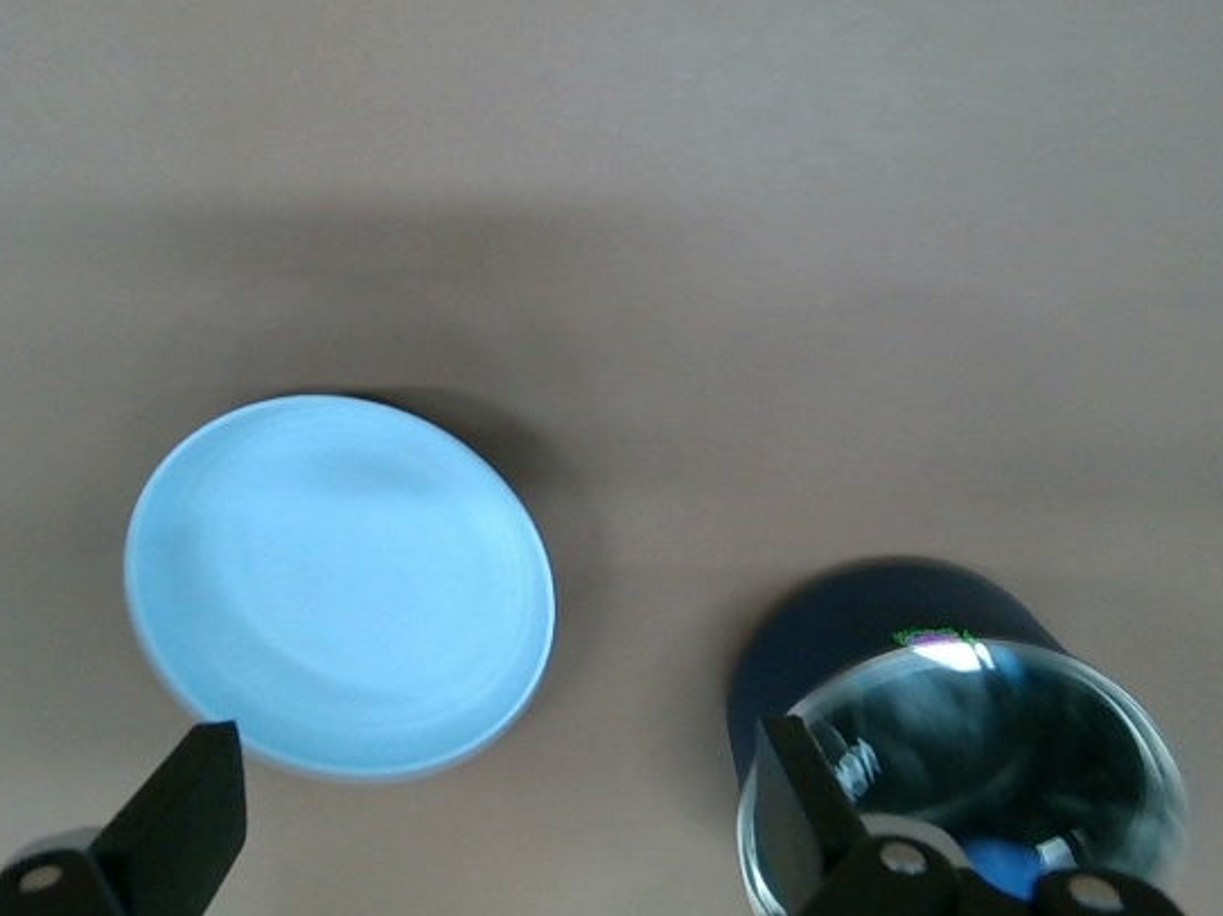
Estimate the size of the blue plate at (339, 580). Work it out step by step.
Physical span ≈ 19.9 cm
Edge pixels: (140, 501), (541, 673)
Apparent span = sqrt((541 - 140)^2 + (673 - 501)^2) = 436 px
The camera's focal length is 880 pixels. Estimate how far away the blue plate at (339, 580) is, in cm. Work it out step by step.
Distance = focal length * physical span / apparent span = 880 * 19.9 / 436 = 40.2 cm
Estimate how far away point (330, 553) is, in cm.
41.9
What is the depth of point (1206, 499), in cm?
39.0
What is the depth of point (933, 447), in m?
0.39
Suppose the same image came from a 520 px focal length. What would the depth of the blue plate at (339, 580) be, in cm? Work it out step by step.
Distance = focal length * physical span / apparent span = 520 * 19.9 / 436 = 23.7 cm
